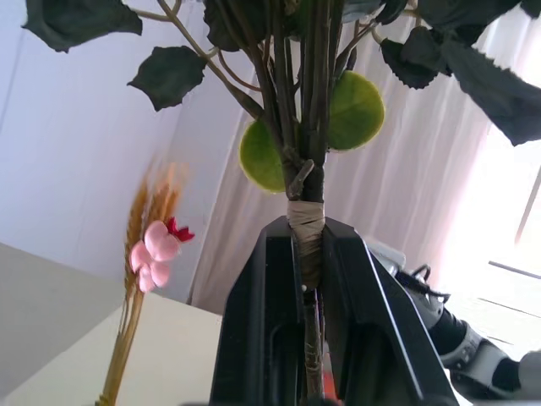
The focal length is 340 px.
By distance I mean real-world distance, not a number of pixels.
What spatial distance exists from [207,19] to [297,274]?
0.083 metres

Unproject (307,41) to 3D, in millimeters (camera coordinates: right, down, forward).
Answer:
(10, -43, 88)

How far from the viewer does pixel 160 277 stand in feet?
0.845

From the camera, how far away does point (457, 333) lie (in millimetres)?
376

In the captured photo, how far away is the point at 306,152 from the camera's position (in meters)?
0.088

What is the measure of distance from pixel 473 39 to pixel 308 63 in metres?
0.043

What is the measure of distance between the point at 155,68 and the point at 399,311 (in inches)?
4.20

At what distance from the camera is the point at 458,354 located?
37.3 cm

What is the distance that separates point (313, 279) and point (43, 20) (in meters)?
0.099

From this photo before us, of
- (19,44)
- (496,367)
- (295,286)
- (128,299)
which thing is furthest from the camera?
(19,44)

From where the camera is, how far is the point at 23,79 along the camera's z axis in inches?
28.67

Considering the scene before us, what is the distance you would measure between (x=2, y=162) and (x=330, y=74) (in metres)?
0.892

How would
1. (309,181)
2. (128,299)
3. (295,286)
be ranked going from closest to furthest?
(295,286) < (309,181) < (128,299)

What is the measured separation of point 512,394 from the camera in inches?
13.81

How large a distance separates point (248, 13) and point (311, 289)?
80mm

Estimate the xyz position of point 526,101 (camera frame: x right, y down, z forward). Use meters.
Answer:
(0.059, -0.024, 0.077)

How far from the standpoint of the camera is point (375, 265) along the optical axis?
7.2cm

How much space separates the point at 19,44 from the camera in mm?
700

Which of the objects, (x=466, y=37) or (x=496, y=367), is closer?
(x=466, y=37)

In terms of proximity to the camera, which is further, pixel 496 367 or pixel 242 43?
pixel 496 367

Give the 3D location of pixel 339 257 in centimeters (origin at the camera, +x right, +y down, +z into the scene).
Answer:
(1.5, 1.2, 7.3)

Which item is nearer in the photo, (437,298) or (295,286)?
(295,286)

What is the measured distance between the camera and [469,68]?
0.084 meters
